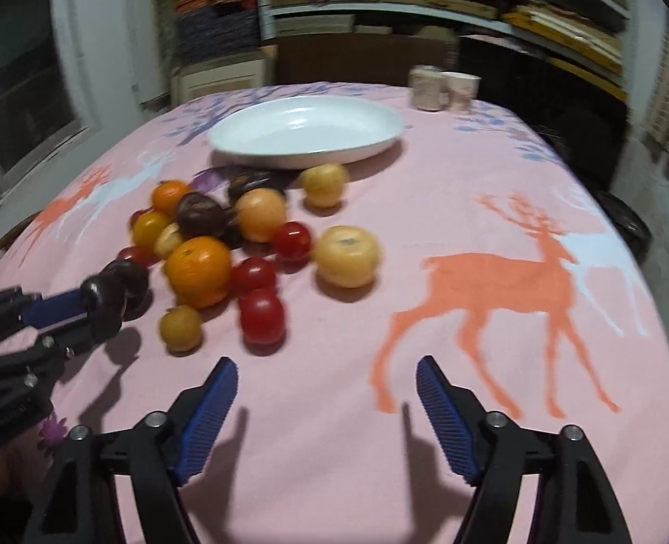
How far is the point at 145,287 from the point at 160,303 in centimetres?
1.7

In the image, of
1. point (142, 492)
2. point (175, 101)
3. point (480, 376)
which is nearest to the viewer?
point (142, 492)

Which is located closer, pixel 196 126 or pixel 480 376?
pixel 480 376

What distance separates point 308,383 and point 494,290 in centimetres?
14.2

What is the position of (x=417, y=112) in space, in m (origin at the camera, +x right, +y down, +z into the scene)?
(0.159, -0.305, 0.482)

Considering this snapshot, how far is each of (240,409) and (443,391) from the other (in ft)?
0.339

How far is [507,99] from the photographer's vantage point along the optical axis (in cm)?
163.9

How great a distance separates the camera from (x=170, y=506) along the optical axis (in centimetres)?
3.8

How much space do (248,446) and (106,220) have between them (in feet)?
1.005

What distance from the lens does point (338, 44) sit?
1.085 m

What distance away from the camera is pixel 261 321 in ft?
0.494

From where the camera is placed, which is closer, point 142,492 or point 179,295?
point 142,492

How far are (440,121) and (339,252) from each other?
413 millimetres

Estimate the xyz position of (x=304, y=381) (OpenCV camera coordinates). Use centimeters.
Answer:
(-1.6, 5.8, 14.7)

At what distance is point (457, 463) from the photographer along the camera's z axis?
0.223 ft

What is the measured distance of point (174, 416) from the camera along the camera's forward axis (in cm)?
6.8

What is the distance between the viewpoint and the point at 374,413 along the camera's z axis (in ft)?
0.436

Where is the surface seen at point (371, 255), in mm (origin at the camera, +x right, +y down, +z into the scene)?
(22, -10, 176)

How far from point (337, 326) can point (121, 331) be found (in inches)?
6.11

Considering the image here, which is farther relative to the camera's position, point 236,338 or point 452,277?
point 452,277

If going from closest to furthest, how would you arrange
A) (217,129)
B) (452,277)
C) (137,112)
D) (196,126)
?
(452,277) < (217,129) < (196,126) < (137,112)

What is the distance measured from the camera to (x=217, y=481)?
0.107m

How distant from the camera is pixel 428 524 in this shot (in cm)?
9.1
